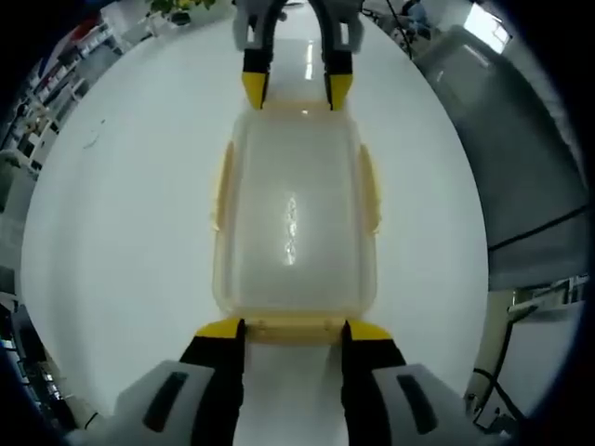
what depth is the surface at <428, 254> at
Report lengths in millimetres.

134 millimetres.

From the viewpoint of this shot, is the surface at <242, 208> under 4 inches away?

No.

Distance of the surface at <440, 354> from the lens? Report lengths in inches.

4.4 inches.

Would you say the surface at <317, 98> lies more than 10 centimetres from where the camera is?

Yes.

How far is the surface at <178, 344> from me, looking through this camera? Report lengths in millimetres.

116 millimetres.

